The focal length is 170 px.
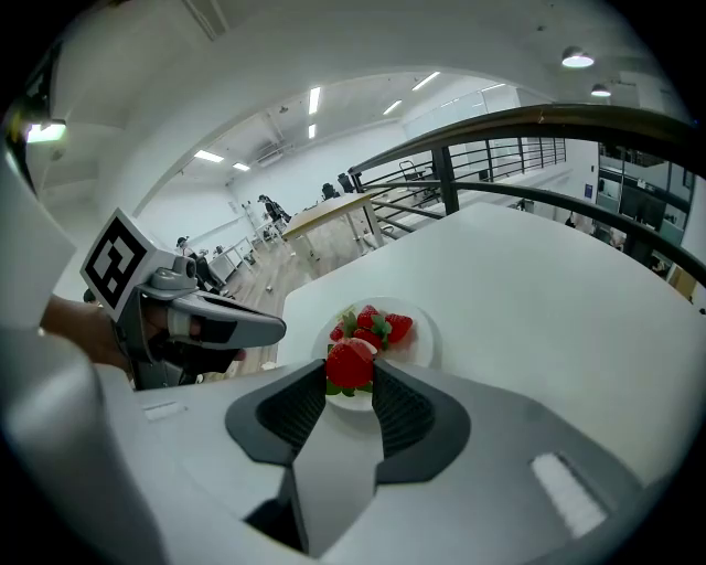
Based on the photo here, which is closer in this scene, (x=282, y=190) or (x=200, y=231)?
(x=200, y=231)

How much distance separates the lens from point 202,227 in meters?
3.51

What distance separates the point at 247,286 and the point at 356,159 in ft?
19.45

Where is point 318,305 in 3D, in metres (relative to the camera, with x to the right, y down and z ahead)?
(-0.064, 0.051, 0.311)

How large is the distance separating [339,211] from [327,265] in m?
1.13

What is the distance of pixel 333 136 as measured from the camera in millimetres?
5043

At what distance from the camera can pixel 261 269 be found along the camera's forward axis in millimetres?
3468

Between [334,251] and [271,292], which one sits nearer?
[271,292]

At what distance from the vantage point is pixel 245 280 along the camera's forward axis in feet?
10.92

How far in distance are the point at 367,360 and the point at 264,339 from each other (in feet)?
0.34

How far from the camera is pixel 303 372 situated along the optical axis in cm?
8.5

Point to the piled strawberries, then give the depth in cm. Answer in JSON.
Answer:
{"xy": [376, 323], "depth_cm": 18.0}

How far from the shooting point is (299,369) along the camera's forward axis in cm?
9.0

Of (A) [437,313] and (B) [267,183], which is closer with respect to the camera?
(A) [437,313]

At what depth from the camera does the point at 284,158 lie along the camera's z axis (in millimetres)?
5136

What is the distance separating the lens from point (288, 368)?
0.294 feet

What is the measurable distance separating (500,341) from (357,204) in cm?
132.5

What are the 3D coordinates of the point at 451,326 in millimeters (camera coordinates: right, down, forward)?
(119, 57, 176)
